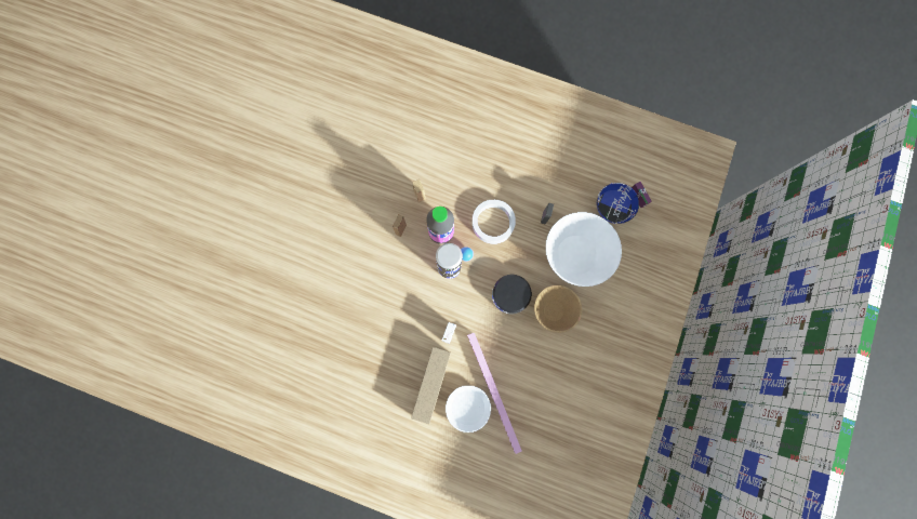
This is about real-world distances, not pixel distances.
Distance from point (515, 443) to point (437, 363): 23 centimetres
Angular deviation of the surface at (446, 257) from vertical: 89°
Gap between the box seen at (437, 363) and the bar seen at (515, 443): 5 centimetres
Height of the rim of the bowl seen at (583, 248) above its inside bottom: 6 centimetres
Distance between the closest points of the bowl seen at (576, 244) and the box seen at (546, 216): 2 centimetres
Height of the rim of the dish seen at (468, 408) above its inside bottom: 2 centimetres
